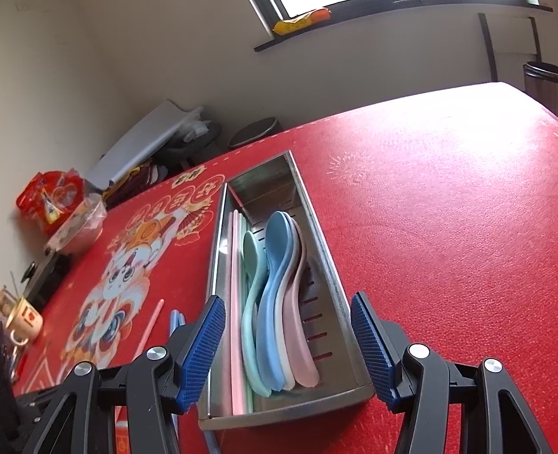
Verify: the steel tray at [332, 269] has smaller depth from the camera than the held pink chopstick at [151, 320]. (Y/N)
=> Y
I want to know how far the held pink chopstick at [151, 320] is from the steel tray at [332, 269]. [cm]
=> 22.0 cm
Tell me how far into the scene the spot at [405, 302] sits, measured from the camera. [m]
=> 0.159 m
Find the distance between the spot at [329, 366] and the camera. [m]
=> 0.150 m
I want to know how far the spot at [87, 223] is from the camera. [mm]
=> 555 mm
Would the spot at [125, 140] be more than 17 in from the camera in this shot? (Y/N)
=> Y
